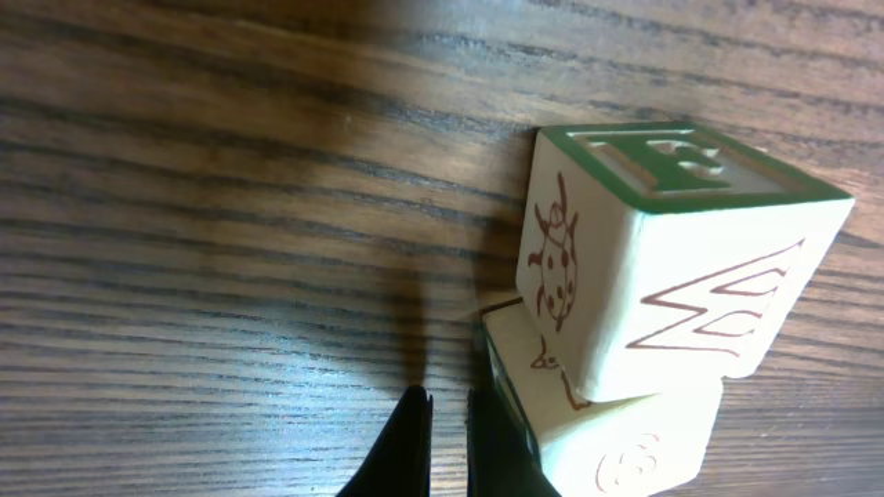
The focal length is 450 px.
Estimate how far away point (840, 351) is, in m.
0.13
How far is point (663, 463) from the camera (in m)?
0.07
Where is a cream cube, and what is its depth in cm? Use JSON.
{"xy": [680, 229], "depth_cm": 5.0}
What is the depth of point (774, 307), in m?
0.06
